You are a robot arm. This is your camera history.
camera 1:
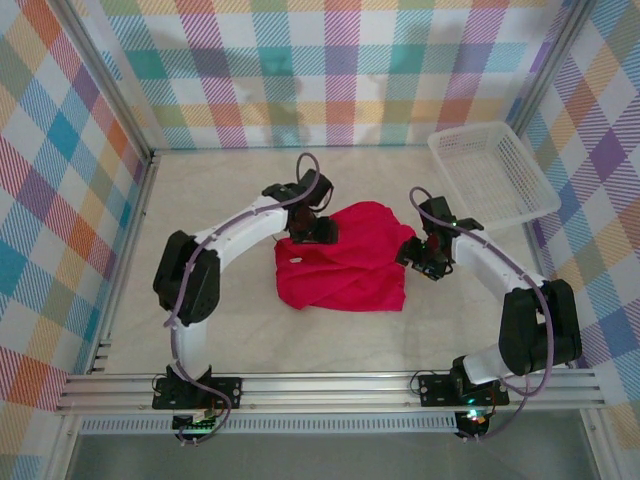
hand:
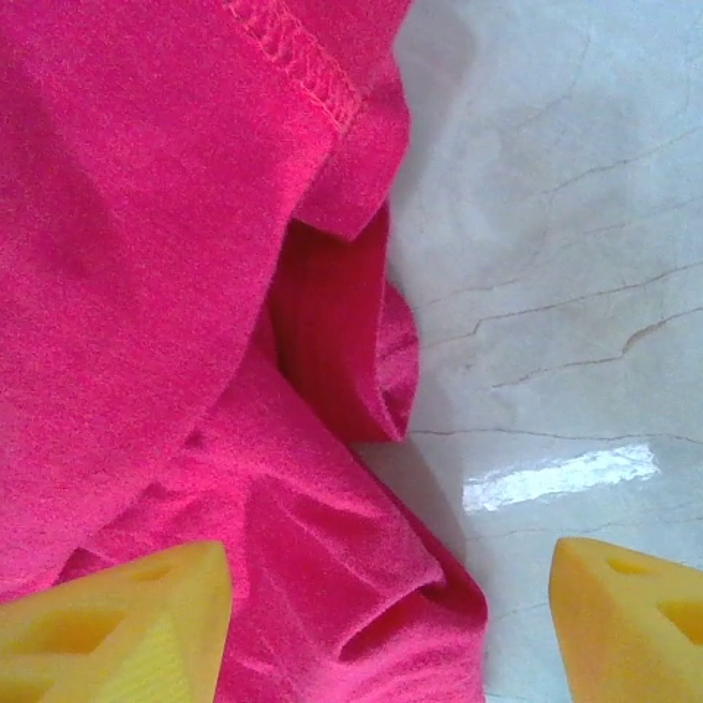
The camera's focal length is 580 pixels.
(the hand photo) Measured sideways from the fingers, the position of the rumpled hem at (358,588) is 0.006 meters to the left.
